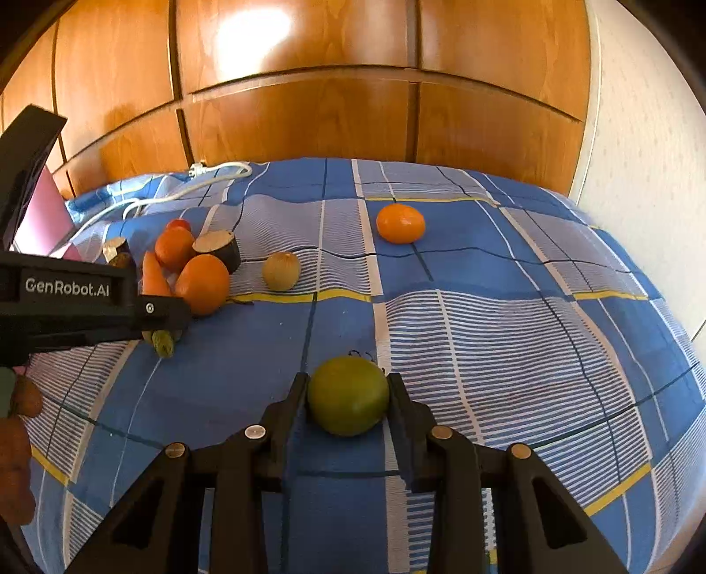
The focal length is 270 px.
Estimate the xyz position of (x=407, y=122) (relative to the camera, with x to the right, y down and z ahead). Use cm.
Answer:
(9.8, -29.7, 35.5)

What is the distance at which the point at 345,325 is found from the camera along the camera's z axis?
0.153 metres

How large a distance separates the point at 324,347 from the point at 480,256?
0.479 ft

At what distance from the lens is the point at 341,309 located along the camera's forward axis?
6.39 inches

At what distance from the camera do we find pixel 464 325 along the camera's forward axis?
5.83 inches

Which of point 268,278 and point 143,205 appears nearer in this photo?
point 268,278

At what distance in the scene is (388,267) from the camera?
191mm

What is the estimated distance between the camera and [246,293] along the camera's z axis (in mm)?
176

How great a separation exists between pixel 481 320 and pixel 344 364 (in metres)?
0.096

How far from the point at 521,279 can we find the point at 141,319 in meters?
0.252

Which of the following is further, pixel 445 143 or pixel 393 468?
pixel 445 143

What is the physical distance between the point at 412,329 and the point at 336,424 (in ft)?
0.237

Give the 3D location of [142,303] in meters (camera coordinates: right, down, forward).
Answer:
(-0.097, -0.002, 0.102)

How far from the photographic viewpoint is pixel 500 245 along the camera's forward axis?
21.3 centimetres

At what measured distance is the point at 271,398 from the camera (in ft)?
0.392

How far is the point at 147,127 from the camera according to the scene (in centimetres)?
30.8

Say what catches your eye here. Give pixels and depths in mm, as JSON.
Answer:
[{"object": "green tomato", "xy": [347, 394], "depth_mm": 96}]
